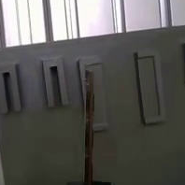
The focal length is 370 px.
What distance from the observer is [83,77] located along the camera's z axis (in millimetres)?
291

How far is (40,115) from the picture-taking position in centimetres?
29.9

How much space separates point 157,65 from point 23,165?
0.445 feet

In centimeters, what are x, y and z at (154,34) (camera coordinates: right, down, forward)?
(5.0, -4.8, 30.8)

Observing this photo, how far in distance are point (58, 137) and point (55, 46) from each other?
0.075 meters

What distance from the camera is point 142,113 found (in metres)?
0.309

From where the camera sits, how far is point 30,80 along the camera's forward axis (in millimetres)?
294

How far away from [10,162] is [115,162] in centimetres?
8.7

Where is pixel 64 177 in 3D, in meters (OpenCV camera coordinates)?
(-0.023, 0.070, 0.308)

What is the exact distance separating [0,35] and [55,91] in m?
0.067

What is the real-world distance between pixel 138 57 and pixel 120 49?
1.7cm

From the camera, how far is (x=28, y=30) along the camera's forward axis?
0.984ft

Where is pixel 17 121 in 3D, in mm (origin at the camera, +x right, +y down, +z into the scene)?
(-61, 24, 298)

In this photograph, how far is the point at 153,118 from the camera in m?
0.306

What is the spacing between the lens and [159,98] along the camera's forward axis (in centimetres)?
30.3

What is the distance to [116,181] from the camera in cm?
31.4

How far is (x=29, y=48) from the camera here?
293mm

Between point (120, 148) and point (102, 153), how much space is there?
0.64 inches
